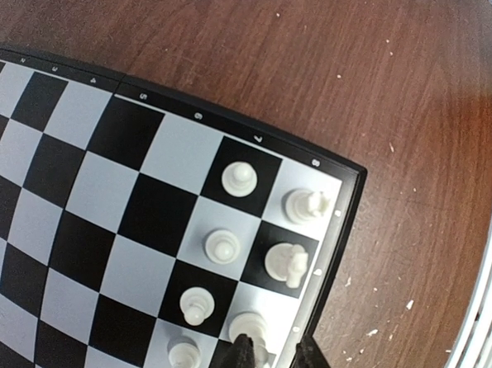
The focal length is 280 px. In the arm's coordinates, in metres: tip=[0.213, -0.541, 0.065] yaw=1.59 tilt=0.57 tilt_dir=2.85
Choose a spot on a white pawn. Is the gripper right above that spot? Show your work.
White pawn: at (240, 176)
Going straight down, the gripper lands at: (262, 321)
Error right in the image ≈ -0.012 m
Error up in the image ≈ 0.068 m
Image right, in the arm's axes = (cos(yaw), sin(yaw)) = (cos(1.59), sin(1.59)) = (-0.019, 1.000)
Image up, in the arm's axes = (-sin(yaw), cos(yaw)) = (-1.000, -0.019)
Move = error right · image right + error up · image up = -0.012 · (-0.019, 1.000) + 0.068 · (-1.000, -0.019) = (-0.068, -0.013) m
Goal = tip + move = (0.213, -0.541) + (-0.068, -0.013) = (0.145, -0.554) m
Distance to move = √((-0.068)² + (-0.013)²) = 0.069 m
Lined up (within 0.02 m)? 0.069 ≥ 0.02, so no
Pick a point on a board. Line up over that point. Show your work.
Board: at (114, 158)
Going straight down, the gripper lands at: (262, 321)
Error right in the image ≈ -0.074 m
Error up in the image ≈ 0.076 m
Image right, in the arm's axes = (cos(yaw), sin(yaw)) = (cos(1.59), sin(1.59)) = (-0.019, 1.000)
Image up, in the arm's axes = (-sin(yaw), cos(yaw)) = (-1.000, -0.019)
Move = error right · image right + error up · image up = -0.074 · (-0.019, 1.000) + 0.076 · (-1.000, -0.019) = (-0.075, -0.075) m
Goal = tip + move = (0.213, -0.541) + (-0.075, -0.075) = (0.138, -0.616) m
Distance to move = √((-0.075)² + (-0.075)²) = 0.106 m
Lined up to begin with (within 0.02 m)? 0.106 ≥ 0.02, so no
